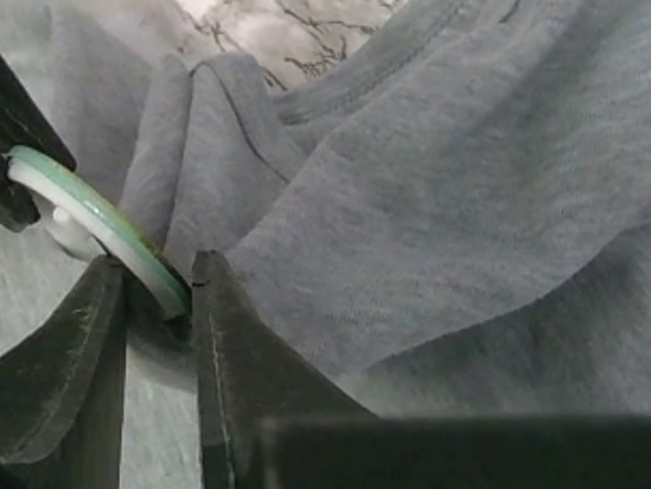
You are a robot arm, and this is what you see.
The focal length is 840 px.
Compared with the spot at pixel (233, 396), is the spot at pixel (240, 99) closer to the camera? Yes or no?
No.
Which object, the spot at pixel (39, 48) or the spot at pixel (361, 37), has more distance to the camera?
The spot at pixel (39, 48).
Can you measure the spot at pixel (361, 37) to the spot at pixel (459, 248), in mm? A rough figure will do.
89 millimeters.
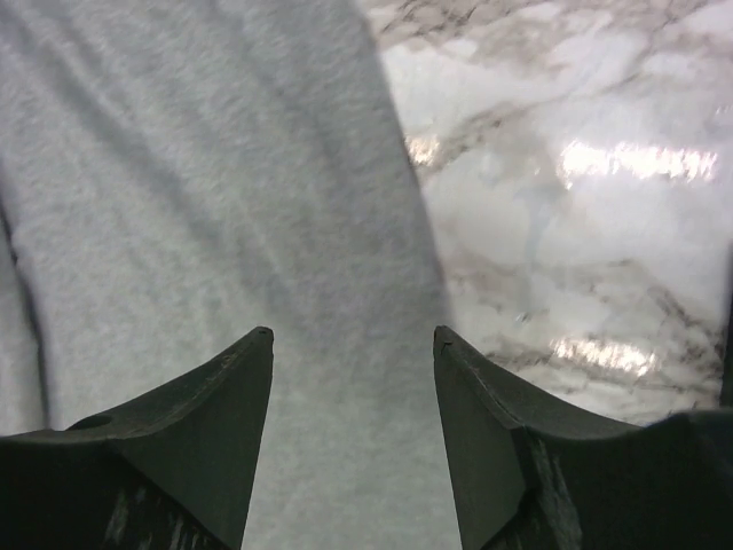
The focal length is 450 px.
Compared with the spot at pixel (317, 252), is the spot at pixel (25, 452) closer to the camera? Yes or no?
Yes.
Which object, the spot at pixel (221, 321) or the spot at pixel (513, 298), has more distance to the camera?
The spot at pixel (221, 321).
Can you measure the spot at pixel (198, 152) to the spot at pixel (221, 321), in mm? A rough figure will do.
87 millimeters.
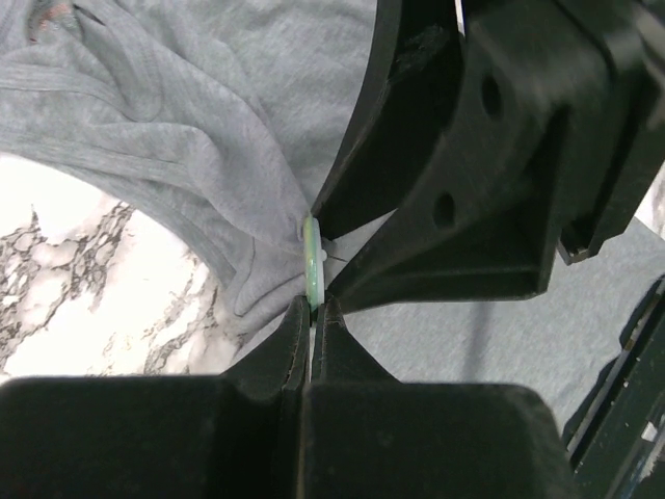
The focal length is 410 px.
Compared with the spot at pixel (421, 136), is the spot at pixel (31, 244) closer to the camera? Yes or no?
No.
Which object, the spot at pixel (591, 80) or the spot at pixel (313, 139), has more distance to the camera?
The spot at pixel (313, 139).
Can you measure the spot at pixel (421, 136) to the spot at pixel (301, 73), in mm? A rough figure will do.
164 millimeters.
